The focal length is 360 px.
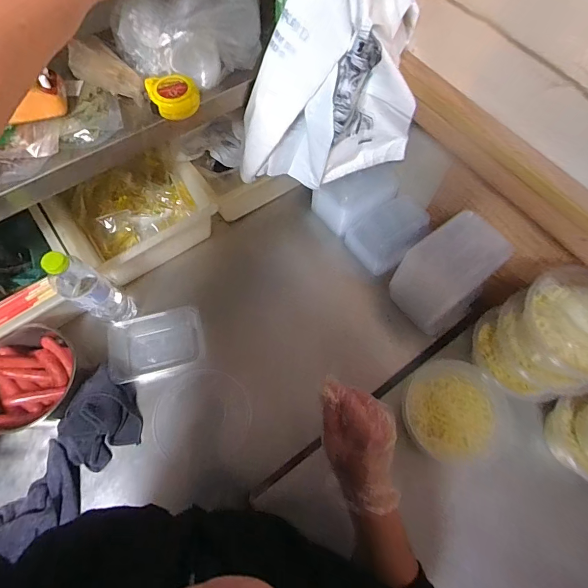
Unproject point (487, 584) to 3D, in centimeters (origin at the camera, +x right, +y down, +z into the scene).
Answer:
(30.4, 45.6, 57.1)

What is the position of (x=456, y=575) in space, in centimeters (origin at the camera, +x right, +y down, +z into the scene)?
(26.5, 46.1, 59.5)

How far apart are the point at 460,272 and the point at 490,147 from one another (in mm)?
218

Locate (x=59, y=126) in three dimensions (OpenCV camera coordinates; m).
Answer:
(-0.318, -0.228, 0.494)

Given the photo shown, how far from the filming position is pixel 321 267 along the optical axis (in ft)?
2.702

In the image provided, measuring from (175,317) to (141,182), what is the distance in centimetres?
33.4

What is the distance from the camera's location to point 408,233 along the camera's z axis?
2.353 feet

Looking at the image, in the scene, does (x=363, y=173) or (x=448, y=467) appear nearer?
(x=448, y=467)

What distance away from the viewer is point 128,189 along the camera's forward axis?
0.814 m

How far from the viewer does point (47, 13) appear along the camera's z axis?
22.8 cm

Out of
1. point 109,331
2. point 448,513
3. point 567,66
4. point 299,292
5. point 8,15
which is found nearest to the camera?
point 8,15

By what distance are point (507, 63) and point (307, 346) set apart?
60.8cm

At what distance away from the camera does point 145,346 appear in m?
0.710

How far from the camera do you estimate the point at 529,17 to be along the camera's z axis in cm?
42.3

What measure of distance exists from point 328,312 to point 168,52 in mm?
548

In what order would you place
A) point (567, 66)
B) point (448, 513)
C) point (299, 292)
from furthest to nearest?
point (299, 292)
point (448, 513)
point (567, 66)

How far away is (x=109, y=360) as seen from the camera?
0.648 metres

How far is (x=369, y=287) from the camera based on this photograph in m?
0.756

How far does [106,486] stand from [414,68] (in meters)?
0.874

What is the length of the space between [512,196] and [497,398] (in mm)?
338

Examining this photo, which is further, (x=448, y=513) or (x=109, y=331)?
(x=109, y=331)

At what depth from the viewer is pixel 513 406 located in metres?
0.631
